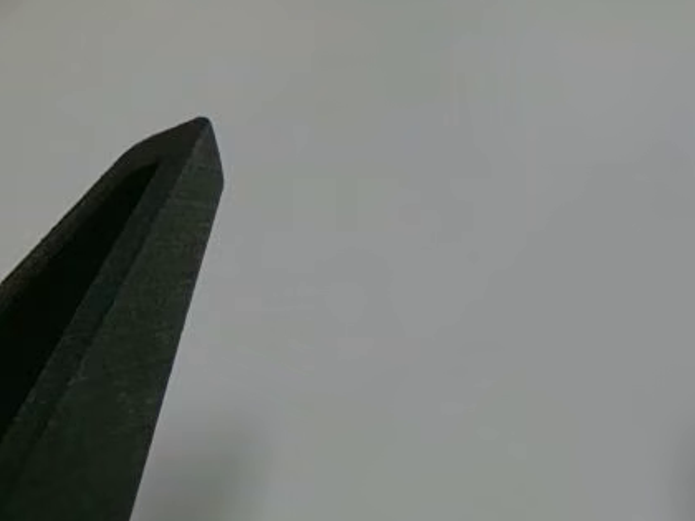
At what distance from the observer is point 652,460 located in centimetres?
20.2

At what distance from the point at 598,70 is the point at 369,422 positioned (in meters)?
0.133

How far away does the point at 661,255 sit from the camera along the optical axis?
0.240 meters

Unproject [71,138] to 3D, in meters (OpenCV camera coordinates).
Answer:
(-0.070, -0.032, 0.297)

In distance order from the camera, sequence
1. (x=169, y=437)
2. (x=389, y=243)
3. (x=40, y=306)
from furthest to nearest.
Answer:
1. (x=389, y=243)
2. (x=169, y=437)
3. (x=40, y=306)

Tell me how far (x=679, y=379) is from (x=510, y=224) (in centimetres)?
5.9

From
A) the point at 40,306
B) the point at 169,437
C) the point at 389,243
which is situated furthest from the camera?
the point at 389,243

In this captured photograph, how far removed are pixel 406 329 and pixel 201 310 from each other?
0.046 m

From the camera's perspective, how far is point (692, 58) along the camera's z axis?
295mm

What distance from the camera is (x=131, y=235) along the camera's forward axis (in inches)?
4.31

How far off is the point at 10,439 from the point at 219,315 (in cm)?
15.7

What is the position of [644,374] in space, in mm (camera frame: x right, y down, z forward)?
(61, 24, 217)

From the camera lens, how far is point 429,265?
9.71 inches

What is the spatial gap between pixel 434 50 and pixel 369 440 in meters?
0.137

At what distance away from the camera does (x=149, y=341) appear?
0.111 m

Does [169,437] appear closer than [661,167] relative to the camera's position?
Yes

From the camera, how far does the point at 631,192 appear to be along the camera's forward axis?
0.843ft

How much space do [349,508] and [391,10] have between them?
173 mm

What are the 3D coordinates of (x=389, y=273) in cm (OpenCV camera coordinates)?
(1.0, 0.3, 24.6)

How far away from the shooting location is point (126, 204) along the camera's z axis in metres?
0.116

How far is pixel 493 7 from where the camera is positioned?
1.062 feet

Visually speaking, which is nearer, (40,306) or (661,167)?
(40,306)
